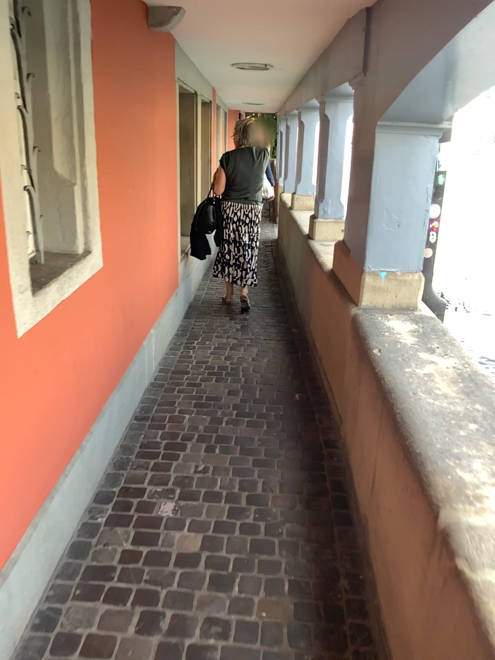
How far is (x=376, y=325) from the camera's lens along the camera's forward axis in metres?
2.43

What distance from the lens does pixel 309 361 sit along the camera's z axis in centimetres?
378

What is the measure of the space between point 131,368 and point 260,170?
2.45 meters

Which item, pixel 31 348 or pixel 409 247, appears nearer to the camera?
pixel 31 348

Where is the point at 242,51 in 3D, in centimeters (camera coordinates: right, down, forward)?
(-3, -205, 413)

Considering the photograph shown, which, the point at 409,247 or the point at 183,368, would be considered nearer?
the point at 409,247

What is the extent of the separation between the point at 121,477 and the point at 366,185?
1737 millimetres

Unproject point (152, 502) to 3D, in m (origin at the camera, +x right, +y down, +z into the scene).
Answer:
(-0.39, 0.75, 2.27)

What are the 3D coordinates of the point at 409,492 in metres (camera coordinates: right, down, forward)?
(0.44, 0.45, 1.47)

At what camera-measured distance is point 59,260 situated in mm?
1949

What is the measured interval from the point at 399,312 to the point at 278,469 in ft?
3.11

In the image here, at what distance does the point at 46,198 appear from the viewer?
2037mm

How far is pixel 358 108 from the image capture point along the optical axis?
2539 mm

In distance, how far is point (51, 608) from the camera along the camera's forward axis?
5.73 feet

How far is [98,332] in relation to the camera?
7.66 ft

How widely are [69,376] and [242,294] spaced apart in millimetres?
2946

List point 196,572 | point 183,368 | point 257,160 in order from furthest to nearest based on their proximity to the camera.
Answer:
point 257,160 → point 183,368 → point 196,572

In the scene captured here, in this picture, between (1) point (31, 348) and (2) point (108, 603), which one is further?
(2) point (108, 603)

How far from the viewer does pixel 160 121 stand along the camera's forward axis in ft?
10.4

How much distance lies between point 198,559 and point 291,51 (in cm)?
359

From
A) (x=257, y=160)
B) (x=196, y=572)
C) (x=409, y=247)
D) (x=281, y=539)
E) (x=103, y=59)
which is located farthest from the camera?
(x=257, y=160)

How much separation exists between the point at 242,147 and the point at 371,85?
2344mm

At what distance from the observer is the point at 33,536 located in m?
1.70
